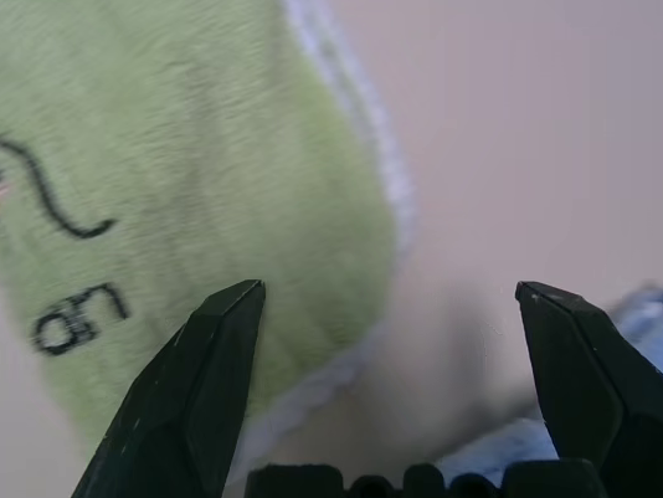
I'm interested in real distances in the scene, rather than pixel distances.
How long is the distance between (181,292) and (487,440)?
10.2 centimetres

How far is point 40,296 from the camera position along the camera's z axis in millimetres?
118

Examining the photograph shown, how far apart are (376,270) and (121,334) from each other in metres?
0.075

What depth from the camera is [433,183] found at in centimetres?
16.5

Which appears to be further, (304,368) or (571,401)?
(304,368)

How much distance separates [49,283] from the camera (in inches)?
4.68

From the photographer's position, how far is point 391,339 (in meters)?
0.152

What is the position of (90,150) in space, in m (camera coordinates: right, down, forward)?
(-0.061, -0.025, 0.125)

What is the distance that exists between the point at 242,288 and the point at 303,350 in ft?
0.108

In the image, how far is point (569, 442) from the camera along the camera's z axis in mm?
92

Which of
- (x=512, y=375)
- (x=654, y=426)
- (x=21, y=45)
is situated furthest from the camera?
(x=512, y=375)

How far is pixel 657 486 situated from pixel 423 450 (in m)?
0.088

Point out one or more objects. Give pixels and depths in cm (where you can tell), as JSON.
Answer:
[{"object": "logo", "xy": [60, 246], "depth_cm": 12.1}, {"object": "light blue cloth", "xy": [642, 321]}]

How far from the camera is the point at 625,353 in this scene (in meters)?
0.085

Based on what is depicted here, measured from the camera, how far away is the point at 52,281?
119 mm

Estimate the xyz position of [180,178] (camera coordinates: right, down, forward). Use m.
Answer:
(-0.040, -0.019, 0.132)

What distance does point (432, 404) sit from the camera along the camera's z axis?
0.155 m

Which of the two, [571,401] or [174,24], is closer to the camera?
[571,401]
